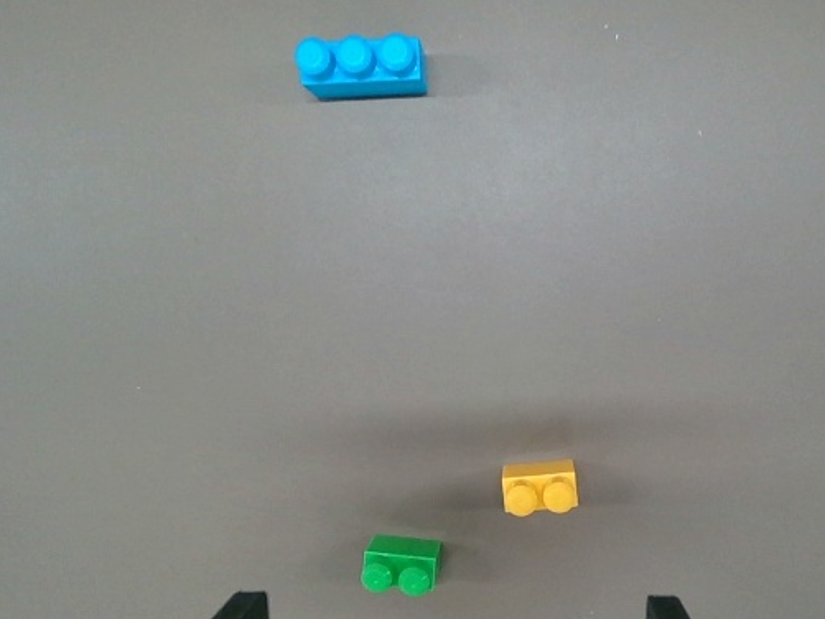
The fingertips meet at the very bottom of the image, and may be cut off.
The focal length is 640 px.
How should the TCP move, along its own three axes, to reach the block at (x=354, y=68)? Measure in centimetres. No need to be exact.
left by 10 centimetres, up by 26 centimetres, forward by 33 centimetres
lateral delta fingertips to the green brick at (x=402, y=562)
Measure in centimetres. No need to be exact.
left by 7 centimetres
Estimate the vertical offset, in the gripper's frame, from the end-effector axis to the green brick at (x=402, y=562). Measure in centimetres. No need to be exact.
down by 13 centimetres
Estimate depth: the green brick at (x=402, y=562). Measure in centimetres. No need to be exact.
around 53 centimetres
